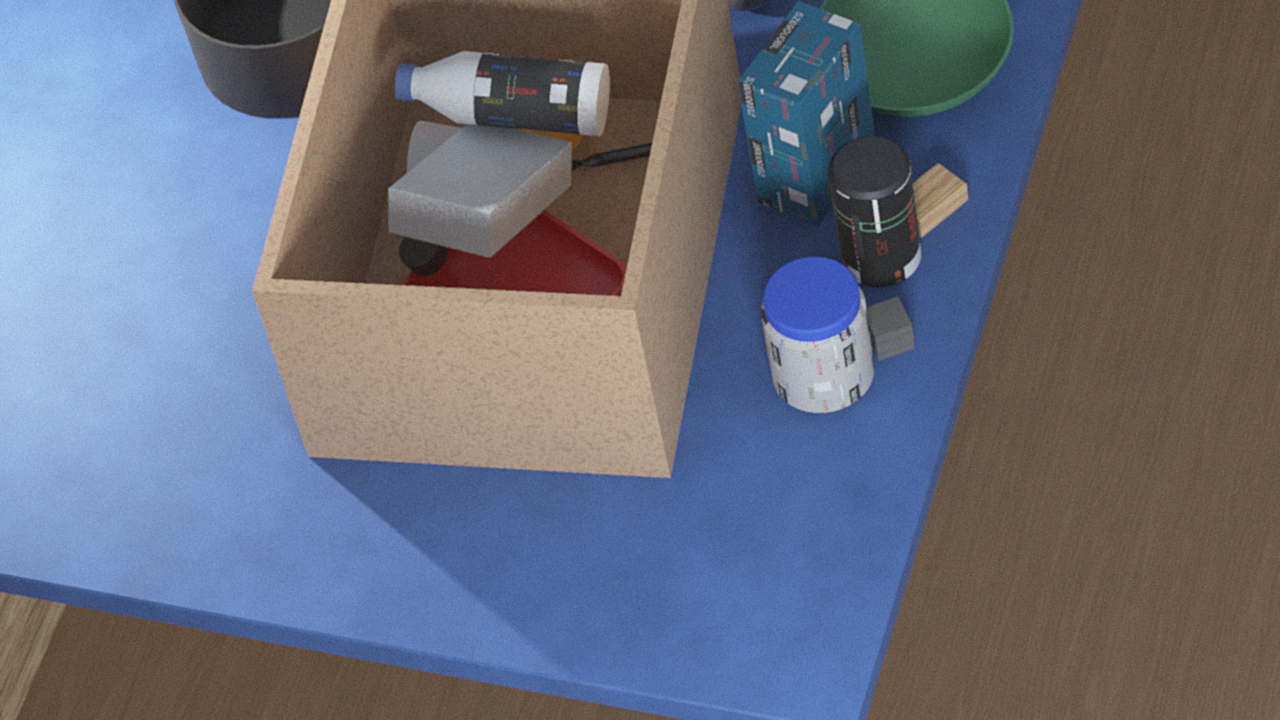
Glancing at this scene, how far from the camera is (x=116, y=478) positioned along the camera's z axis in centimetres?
325.3

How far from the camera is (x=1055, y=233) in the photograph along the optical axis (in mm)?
4266

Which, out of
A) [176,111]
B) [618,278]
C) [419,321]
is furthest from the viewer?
[176,111]

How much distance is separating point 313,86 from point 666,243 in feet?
1.038

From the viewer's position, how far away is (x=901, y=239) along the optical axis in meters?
3.224

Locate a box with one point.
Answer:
[480,188]

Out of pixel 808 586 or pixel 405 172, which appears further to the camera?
pixel 405 172

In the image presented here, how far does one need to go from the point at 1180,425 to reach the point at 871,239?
969 mm

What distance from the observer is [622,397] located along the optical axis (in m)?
3.101

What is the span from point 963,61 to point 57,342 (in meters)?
0.802

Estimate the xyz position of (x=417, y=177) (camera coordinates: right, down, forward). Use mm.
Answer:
(-178, -146, 3196)

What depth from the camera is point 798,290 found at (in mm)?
3140

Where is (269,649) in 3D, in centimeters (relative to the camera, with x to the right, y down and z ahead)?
(-37.8, 29.6, 407.6)

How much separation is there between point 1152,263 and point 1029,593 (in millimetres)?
434

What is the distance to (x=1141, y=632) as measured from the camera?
3.952m

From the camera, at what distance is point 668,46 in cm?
335.6

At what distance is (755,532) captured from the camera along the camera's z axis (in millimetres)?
3139

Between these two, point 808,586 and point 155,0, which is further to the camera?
point 155,0

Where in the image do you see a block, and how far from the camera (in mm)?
[889,328], 3203 mm
